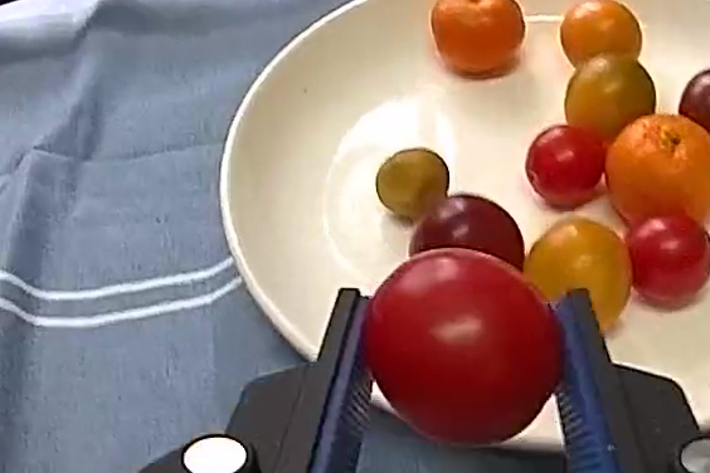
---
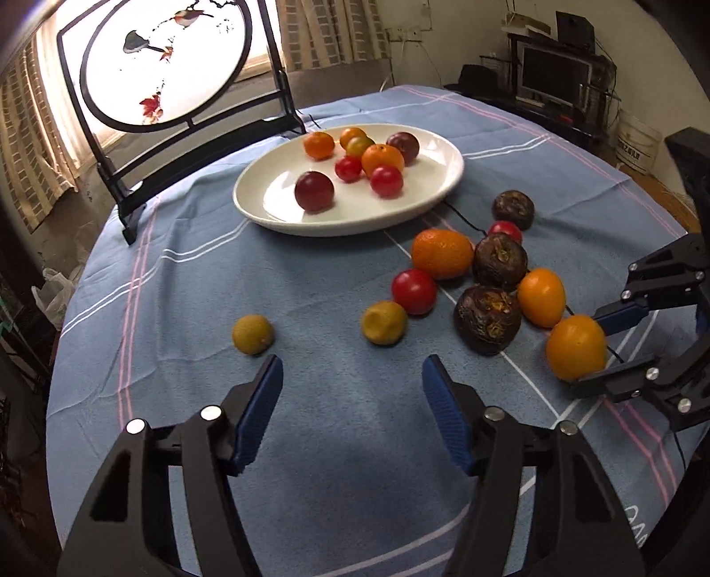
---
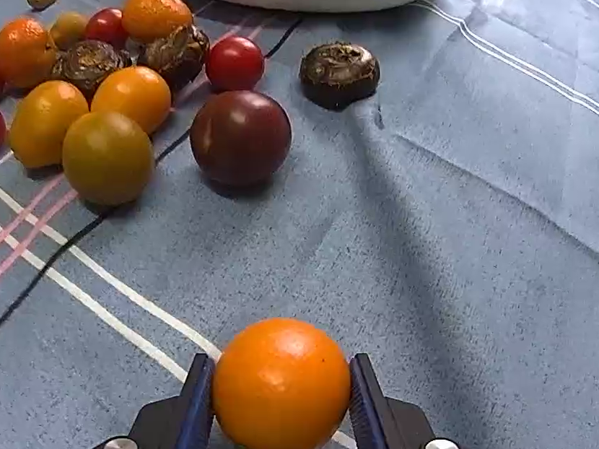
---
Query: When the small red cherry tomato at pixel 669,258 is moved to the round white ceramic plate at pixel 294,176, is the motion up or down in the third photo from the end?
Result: up
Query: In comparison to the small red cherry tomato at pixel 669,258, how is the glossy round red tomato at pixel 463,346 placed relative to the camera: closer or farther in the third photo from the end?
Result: closer
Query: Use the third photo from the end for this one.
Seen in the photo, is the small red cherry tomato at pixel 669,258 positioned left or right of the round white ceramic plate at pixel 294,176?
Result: right
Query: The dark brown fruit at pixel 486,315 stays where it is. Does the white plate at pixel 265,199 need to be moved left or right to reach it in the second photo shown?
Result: right
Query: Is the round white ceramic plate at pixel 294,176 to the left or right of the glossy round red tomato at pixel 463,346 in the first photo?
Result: left
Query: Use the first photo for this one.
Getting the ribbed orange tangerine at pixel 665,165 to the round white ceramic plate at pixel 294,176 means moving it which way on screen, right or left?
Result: left
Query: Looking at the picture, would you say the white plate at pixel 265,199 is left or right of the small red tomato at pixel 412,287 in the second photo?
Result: left
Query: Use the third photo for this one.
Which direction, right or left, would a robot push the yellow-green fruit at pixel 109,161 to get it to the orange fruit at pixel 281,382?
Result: right
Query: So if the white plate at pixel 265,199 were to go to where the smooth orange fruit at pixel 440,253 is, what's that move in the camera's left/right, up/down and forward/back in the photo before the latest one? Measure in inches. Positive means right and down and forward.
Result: 6.0, 3.1, -4.7
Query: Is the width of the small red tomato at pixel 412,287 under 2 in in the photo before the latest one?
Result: yes
